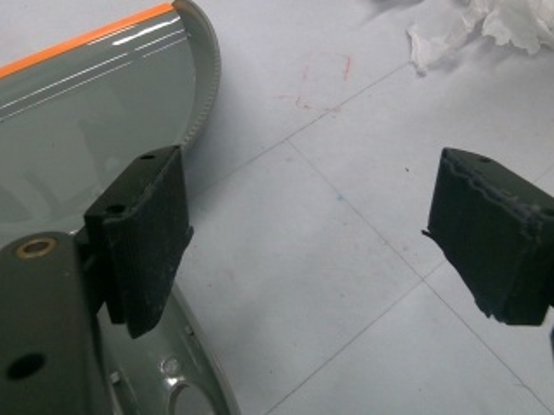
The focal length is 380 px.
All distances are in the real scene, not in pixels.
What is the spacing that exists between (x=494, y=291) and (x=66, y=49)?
246 millimetres

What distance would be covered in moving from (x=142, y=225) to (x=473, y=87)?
0.623 ft

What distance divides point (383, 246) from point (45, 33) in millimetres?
237

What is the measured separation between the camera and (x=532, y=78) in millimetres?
196

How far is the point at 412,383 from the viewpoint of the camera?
0.13 m

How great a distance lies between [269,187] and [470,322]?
3.92 inches

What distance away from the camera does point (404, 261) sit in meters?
0.15

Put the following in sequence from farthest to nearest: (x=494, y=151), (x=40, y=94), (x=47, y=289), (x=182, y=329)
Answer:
(x=40, y=94) → (x=494, y=151) → (x=182, y=329) → (x=47, y=289)

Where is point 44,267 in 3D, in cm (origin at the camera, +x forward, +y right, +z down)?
(6.9, -4.3, 1.1)

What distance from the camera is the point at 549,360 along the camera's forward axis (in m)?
0.13

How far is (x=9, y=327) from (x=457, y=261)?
0.317 feet

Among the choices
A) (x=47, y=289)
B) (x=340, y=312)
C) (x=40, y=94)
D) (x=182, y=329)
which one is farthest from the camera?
(x=40, y=94)

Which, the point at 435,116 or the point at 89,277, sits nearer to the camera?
the point at 89,277

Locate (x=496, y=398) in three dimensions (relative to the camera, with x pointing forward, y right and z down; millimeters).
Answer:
(128, 77, 67)

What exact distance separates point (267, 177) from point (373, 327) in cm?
8.1

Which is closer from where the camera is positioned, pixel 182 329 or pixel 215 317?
pixel 182 329

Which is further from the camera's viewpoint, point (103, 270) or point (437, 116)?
point (437, 116)

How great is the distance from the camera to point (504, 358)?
134 mm

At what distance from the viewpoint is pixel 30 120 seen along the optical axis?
0.20m

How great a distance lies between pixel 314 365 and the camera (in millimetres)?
137

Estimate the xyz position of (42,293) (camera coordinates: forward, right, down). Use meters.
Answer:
(0.063, -0.039, 0.014)

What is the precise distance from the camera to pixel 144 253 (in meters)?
0.08

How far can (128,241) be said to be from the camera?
76 mm
